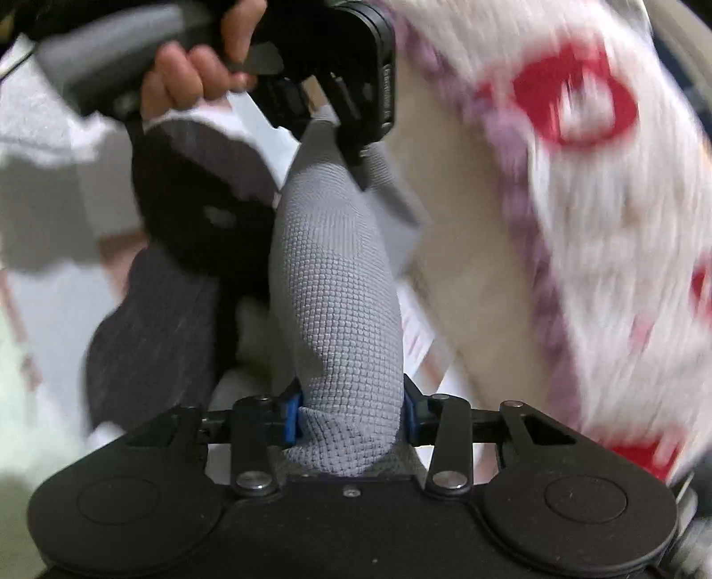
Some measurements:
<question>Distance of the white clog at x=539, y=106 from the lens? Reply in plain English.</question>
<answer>I'd need a view that shows the white clog, and this one doesn't.</answer>
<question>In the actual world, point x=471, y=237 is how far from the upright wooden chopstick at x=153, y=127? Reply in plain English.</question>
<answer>I can't see the upright wooden chopstick here.</answer>
